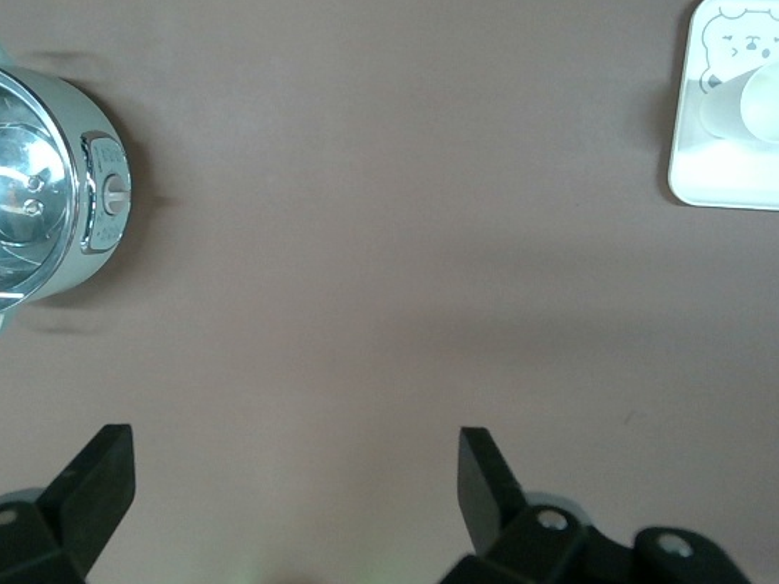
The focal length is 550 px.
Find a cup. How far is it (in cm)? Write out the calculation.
Pixel: (742, 110)
Opposite edges: (740, 76), (740, 138)
Size in the image = 138 - 76 = 62 px
Physical size ~ 5.8 cm
Distance = focal length * physical size / size in the image = 550 * 5.8 / 62 = 51.5 cm
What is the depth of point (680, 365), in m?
0.622
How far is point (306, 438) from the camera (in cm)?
65.9
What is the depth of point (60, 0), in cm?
60.4
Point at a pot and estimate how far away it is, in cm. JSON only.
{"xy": [2, 171], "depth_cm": 56.0}
